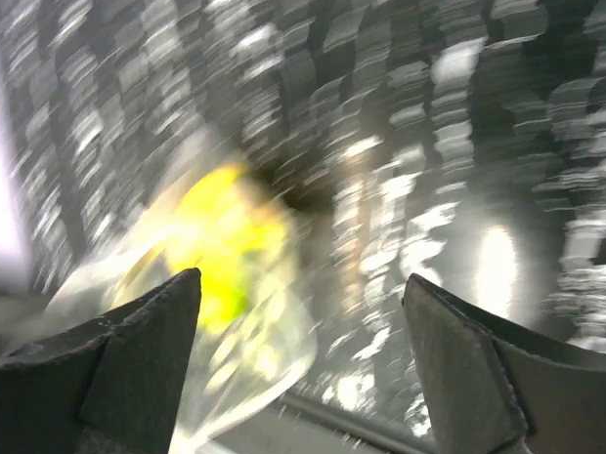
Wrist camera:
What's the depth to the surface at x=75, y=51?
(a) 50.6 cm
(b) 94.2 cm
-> (a)
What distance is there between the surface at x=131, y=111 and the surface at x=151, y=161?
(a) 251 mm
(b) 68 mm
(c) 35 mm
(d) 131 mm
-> (b)
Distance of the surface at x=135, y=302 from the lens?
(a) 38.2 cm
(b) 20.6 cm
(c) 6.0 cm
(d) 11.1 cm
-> (d)
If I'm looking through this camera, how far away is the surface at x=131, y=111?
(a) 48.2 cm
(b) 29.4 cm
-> (a)
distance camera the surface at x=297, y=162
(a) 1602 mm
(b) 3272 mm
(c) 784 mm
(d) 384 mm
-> (d)
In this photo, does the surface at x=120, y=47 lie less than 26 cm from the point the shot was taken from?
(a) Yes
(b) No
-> (b)
